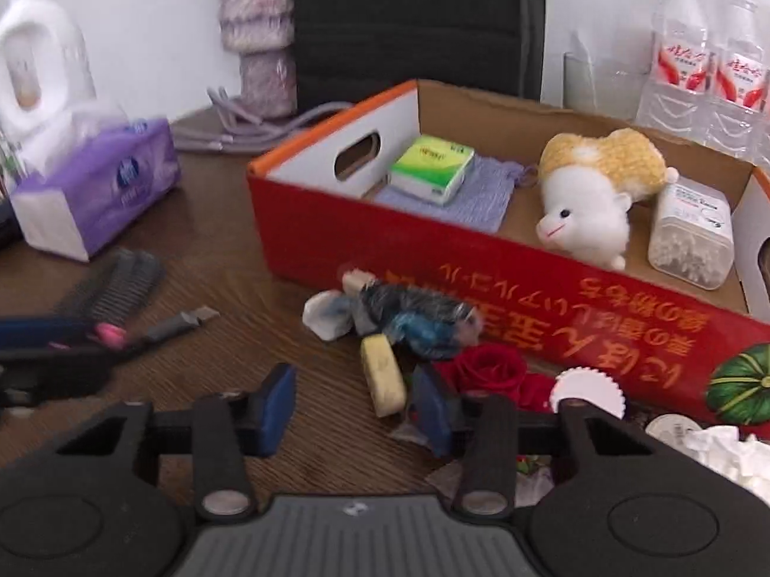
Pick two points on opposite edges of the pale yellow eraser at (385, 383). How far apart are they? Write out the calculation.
True span ≈ 3.6 cm
Opposite edges: (372, 335), (394, 413)
Span in pixels = √((394 - 372)² + (413 - 335)²) = 81 px
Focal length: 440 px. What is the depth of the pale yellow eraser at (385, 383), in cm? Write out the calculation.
Distance = focal length · true span / span in pixels = 440 · 3.6 / 81 = 19.6 cm
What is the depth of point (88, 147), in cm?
29.8
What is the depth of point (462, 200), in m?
0.31
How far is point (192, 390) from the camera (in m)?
0.20
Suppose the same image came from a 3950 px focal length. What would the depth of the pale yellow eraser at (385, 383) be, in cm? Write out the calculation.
Distance = focal length · true span / span in pixels = 3950 · 3.6 / 81 = 175.6 cm
